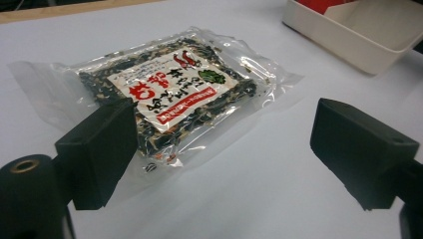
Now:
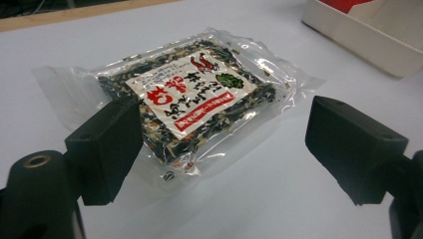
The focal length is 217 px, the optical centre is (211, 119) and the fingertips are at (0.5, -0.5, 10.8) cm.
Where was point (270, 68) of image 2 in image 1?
[252, 65]
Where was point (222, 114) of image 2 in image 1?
[204, 107]
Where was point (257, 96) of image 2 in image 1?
[239, 91]
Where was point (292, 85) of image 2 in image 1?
[272, 80]
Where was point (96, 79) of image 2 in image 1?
[77, 74]
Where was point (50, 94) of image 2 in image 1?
[28, 89]
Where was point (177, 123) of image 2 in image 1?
[159, 117]
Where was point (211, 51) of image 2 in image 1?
[194, 48]
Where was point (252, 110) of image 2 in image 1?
[234, 104]
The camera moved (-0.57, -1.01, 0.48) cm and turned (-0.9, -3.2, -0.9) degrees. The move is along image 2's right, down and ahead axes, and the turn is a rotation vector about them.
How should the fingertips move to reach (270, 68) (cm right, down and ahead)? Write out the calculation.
Match in image 1: (252, 65)
Lens distortion: small
With the camera's turn undone = (252, 65) rotated by (0.9, 3.2, 0.9) degrees = (266, 61)
Disparity in y = 61 - 68 = -7 px, too small to triangulate
Estimated depth ≈ 29.3 cm
Right of the camera = (x - centre x) × depth / focal length = (270 - 211) × 29.3 / 217 = 8.0 cm
Down from the camera = (y - centre y) × depth / focal length = (68 - 119) × 29.3 / 217 = -6.9 cm
Offset = (right, down, depth) - fingertips = (8.0, -6.9, 29.3) - (0.5, -0.5, 10.8) = (7.5, -6.4, 18.5) cm
Is that point where the fingertips would close? no
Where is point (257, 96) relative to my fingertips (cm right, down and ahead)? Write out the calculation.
Match in image 1: (239, 91)
Lens distortion: small
With the camera's turn undone = (239, 91) rotated by (0.9, 3.2, 0.9) degrees = (252, 88)
Disparity in y = 88 - 96 = -8 px, too small to triangulate
Estimated depth ≈ 25.2 cm
Right of the camera = (x - centre x) × depth / focal length = (257 - 211) × 25.2 / 217 = 5.3 cm
Down from the camera = (y - centre y) × depth / focal length = (96 - 119) × 25.2 / 217 = -2.7 cm
Offset = (right, down, depth) - fingertips = (5.3, -2.7, 25.2) - (0.5, -0.5, 10.8) = (4.8, -2.2, 14.4) cm
Is that point where the fingertips would close? no
